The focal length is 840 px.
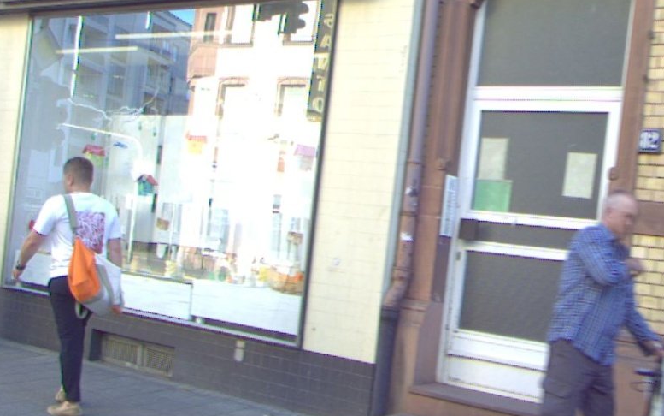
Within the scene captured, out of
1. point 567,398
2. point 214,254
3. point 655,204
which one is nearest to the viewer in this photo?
point 567,398

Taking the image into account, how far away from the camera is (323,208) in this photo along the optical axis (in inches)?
263

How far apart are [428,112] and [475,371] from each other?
74.1 inches

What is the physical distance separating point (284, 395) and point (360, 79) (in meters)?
2.44

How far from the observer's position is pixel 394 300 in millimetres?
6160

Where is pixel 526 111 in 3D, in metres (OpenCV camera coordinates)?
(1.42, -0.68, 6.08)

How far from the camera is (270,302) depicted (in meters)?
7.00

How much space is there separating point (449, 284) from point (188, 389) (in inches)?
98.5

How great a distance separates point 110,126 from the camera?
9903mm

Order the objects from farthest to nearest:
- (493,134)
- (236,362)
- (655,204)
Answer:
(236,362) > (493,134) > (655,204)

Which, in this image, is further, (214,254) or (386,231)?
(214,254)

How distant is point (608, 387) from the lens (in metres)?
4.33

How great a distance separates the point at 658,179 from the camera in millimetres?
5197

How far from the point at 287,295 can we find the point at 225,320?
2.16 ft

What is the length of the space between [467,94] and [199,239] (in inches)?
124

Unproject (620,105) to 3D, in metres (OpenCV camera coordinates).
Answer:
(1.97, -0.68, 5.63)

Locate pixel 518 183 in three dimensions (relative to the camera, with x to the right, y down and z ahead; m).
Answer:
(1.36, -0.18, 6.07)

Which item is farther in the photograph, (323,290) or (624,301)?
(323,290)

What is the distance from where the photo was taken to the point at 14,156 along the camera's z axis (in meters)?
9.28

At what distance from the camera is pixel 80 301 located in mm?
6131

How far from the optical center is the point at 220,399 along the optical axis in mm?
7047

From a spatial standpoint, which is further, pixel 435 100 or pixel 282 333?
pixel 282 333

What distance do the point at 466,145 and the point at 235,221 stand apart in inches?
107
